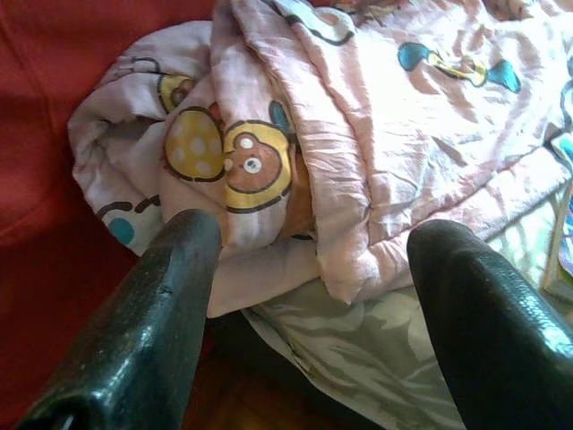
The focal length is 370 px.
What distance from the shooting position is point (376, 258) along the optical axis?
0.30 m

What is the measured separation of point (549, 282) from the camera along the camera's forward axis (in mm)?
306

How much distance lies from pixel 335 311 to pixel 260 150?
168 millimetres

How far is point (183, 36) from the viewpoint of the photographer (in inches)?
16.13

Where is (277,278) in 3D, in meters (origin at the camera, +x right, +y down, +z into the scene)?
(-0.011, 0.058, 0.335)

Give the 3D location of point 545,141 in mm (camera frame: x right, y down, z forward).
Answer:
(284, -82, 396)

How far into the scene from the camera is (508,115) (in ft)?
1.28

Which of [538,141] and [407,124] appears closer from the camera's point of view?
[407,124]

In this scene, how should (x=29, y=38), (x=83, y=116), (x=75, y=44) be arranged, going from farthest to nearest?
(x=83, y=116) > (x=75, y=44) > (x=29, y=38)

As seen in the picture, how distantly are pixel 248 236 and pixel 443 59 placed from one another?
1.094ft

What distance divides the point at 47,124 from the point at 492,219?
42.4 cm

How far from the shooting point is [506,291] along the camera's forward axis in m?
0.06

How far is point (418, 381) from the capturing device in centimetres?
34.5

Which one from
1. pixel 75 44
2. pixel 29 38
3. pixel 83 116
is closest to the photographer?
pixel 29 38

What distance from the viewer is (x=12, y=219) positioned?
33.2 cm

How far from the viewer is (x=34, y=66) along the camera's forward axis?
29.5 cm

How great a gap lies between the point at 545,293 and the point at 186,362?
0.34 metres

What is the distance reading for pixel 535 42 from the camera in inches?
17.53

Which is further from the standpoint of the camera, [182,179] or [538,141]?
[538,141]

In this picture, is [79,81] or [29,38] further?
[79,81]

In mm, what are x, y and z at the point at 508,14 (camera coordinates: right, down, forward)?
(376, -345, 615)

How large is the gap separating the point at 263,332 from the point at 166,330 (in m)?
0.42

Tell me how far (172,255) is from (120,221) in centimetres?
30.3
